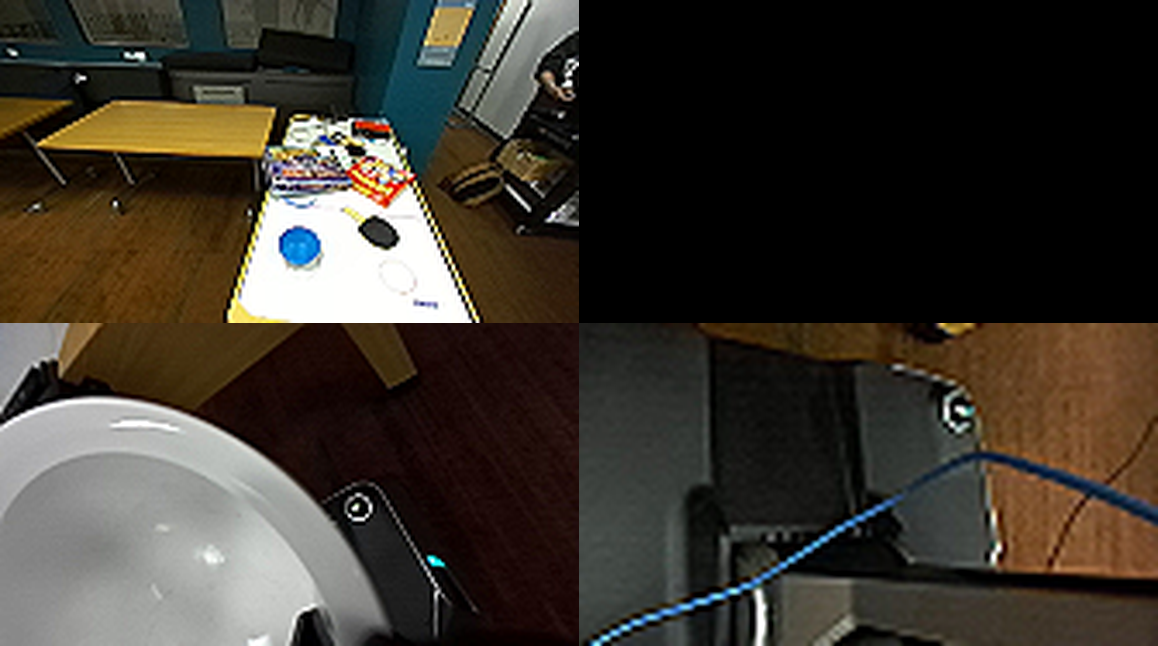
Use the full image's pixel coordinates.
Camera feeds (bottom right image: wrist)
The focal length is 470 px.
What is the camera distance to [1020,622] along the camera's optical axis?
22.0cm

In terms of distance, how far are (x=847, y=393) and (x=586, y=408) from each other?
11.86 inches

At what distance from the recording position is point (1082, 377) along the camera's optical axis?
58.79 inches

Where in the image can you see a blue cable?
(841, 528)

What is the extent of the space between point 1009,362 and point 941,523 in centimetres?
79.5

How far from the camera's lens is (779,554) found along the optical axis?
1.318 feet

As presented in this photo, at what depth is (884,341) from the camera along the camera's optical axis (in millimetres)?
1015

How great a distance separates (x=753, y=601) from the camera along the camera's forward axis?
0.379 metres

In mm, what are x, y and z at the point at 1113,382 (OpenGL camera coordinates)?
(820, 342, -1611)

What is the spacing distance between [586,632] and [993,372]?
109.6cm

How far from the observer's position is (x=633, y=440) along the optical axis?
43.0 centimetres

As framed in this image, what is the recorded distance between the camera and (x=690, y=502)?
0.440m

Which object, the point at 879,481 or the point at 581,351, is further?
the point at 879,481

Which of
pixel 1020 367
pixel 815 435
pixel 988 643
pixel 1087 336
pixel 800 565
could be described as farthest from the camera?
pixel 1087 336

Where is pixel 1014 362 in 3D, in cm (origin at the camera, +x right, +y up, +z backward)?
(39.4, 33.3, -128.8)

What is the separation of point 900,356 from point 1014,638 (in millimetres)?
886

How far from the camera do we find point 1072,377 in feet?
4.775

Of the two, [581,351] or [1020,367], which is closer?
[581,351]
